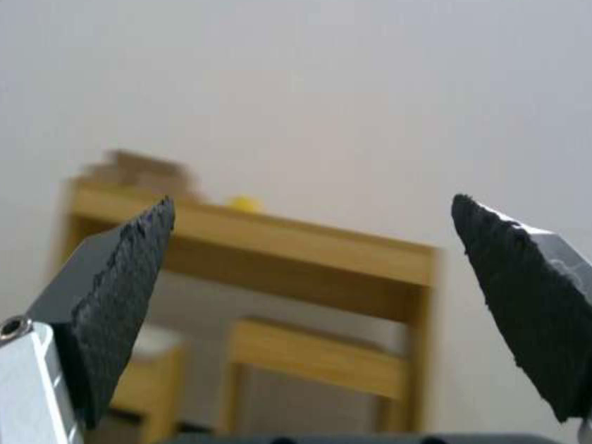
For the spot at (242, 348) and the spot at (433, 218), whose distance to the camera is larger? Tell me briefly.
My answer is the spot at (433, 218).
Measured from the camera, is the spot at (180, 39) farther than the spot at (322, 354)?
Yes.
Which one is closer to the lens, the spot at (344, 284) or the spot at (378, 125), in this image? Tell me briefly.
The spot at (344, 284), by the look of it.
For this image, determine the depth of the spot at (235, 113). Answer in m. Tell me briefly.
Roughly 1.70 m from the viewpoint.
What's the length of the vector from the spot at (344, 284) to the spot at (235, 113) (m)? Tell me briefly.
Just about 0.85 m.
